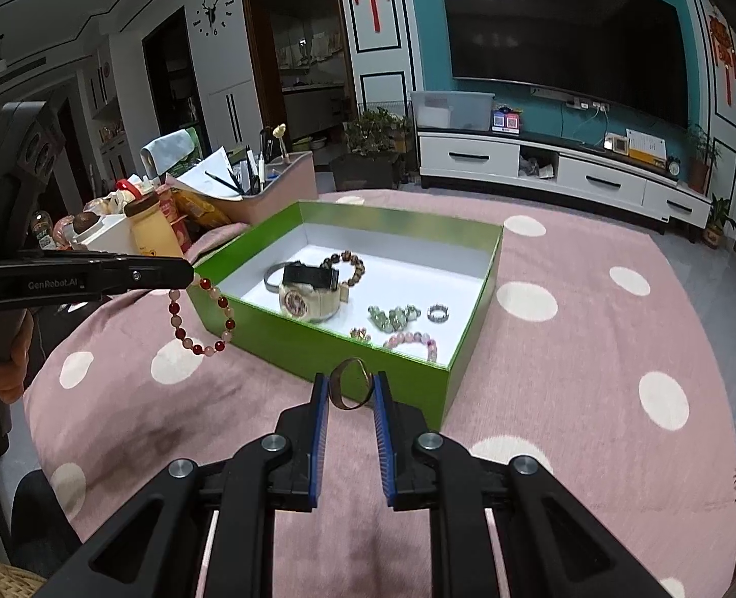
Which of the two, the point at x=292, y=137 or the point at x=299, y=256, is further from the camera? The point at x=292, y=137 is the farther one.
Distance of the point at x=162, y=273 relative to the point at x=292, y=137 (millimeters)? Roughly 3271 mm in a straight line.
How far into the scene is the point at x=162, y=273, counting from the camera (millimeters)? Maybe 154 mm.
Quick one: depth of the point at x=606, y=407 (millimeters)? Approximately 197 mm.
